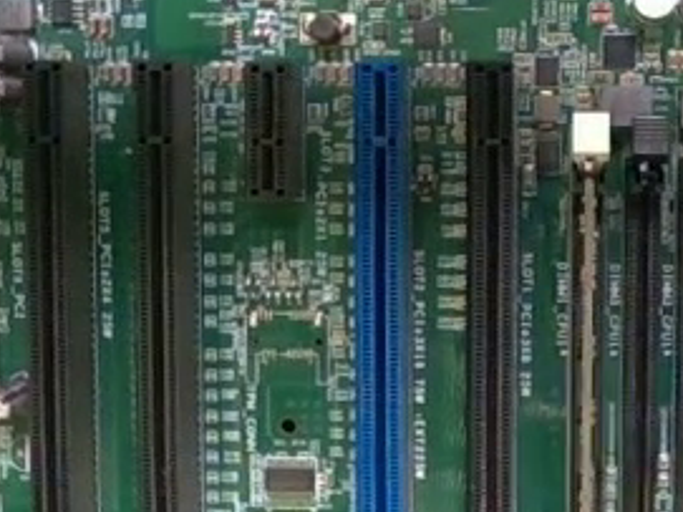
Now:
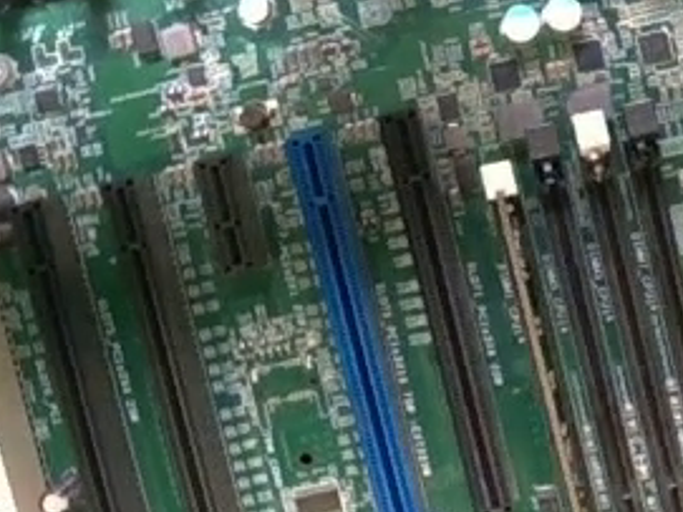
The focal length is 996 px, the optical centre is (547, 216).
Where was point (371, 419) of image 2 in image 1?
[375, 400]
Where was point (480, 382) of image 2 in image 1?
[507, 388]
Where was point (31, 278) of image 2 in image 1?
[30, 148]
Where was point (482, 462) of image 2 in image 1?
[488, 480]
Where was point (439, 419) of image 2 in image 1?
[450, 419]
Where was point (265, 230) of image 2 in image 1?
[307, 159]
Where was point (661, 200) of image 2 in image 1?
out of view
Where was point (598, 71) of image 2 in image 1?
out of view
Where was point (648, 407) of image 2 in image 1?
out of view
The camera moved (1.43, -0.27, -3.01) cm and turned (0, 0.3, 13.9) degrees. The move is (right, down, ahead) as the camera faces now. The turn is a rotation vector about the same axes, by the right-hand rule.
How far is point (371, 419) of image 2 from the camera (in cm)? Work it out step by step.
Match in image 1: (375, 400)
Lens distortion: small
With the camera's turn undone = (375, 400) rotated by (0, -0.3, -13.9) degrees = (419, 437)
Parallax in x = 419 - 371 = 48 px
Pixels from centre = 419 - 547 = -128 px
Depth = (focal length × move right - pixels from centre × move ahead) / parallax = (996 × 1.43 - (-128) × (-3.01)) / 48 = (1424.28 - 385.28) / 48 = 1039 / 48 = 21.6 cm
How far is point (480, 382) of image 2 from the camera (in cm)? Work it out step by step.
Match in image 1: (507, 388)
Lens distortion: small
With the camera's turn undone = (507, 388) rotated by (0, -0.3, -13.9) degrees = (544, 393)
Parallax in x = 544 - 480 = 64 px
Pixels from centre = 544 - 547 = -3 px
Depth = (focal length × move right - pixels from centre × move ahead) / parallax = (996 × 1.43 - (-3) × (-3.01)) / 64 = (1424.28 - 9.03) / 64 = 1415.25 / 64 = 22.1 cm
